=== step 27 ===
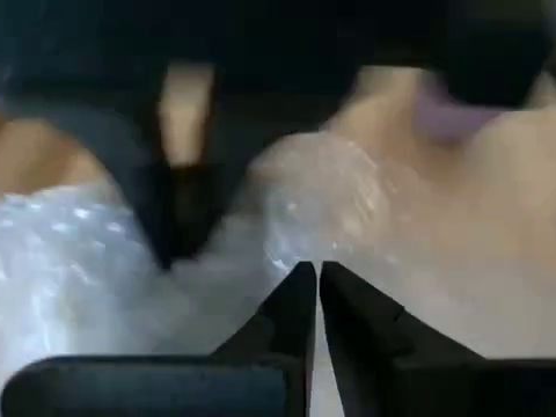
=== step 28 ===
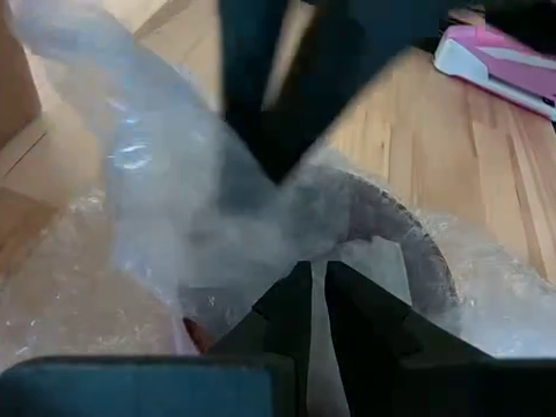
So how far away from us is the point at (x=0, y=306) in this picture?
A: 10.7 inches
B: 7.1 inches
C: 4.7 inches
B
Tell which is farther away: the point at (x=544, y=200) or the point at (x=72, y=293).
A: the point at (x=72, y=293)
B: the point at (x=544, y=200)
B
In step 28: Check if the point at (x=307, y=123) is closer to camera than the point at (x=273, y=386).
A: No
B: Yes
A
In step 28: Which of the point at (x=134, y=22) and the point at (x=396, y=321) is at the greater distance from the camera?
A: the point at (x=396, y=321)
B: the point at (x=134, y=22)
B
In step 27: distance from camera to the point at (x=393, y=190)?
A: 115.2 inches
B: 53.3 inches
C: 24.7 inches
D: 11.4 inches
D
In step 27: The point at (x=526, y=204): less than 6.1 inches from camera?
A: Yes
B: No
B
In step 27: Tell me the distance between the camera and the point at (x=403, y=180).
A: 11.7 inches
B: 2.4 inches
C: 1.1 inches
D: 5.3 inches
A
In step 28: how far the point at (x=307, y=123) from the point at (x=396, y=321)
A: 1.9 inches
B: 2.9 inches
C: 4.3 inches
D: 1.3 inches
A
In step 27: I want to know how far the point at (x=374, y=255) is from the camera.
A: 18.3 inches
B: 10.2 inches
B
